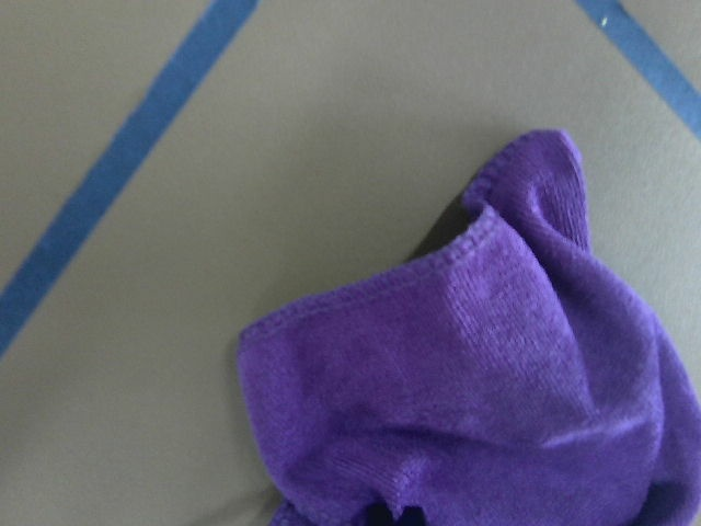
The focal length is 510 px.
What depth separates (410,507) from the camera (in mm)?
151

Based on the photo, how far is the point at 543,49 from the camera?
0.16m

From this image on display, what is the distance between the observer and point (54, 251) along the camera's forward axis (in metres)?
0.15

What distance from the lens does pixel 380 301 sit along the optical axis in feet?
0.48

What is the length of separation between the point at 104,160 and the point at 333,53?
7.3 cm

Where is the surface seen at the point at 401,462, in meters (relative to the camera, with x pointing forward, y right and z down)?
(0.148, 0.014, 0.059)

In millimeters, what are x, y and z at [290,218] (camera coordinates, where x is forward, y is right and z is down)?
(157, -19, -13)

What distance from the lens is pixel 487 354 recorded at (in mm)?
144

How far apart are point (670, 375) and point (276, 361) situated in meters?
0.12

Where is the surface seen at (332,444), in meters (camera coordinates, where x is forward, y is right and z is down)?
(0.154, -0.006, 0.056)

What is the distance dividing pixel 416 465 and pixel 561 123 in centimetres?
11.8

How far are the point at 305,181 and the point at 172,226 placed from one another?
42 mm

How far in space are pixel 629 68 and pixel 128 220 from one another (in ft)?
0.54

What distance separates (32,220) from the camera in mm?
144

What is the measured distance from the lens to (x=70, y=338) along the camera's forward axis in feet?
0.50

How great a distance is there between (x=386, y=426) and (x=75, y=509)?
104mm

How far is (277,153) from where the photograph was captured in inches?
5.98

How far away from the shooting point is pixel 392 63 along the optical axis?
0.15 metres
